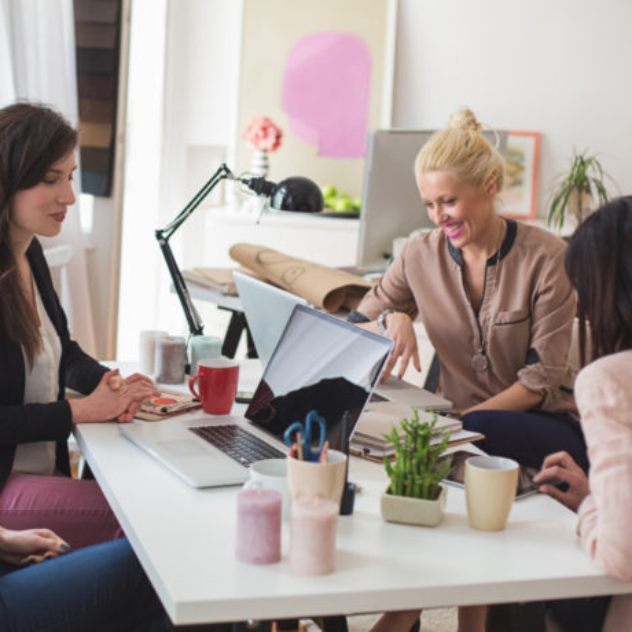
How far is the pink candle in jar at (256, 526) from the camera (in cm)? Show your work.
Edges: (258, 487), (258, 566)
True size ~ 9.9 cm
Size in the image = 566 - 487 = 79 px
Focal length ~ 1000 px
Distance = focal length * true size / size in the image = 1000 * 9.9 / 79 = 125.3 cm
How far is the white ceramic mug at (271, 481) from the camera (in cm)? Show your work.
Edges: (283, 458), (283, 520)
True size ~ 8.8 cm
Size in the image = 520 - 458 = 62 px
Distance = focal length * true size / size in the image = 1000 * 8.8 / 62 = 141.9 cm
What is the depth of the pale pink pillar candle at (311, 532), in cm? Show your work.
Edges: (315, 497), (311, 576)
True size ~ 9.7 cm
Size in the image = sqrt((315 - 311)**2 + (576 - 497)**2) = 79 px
Distance = focal length * true size / size in the image = 1000 * 9.7 / 79 = 122.8 cm
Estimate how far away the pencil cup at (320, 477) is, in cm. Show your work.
Edges: (287, 477), (345, 477)
True size ~ 7.9 cm
Size in the image = 345 - 287 = 58 px
Distance = focal length * true size / size in the image = 1000 * 7.9 / 58 = 136.2 cm
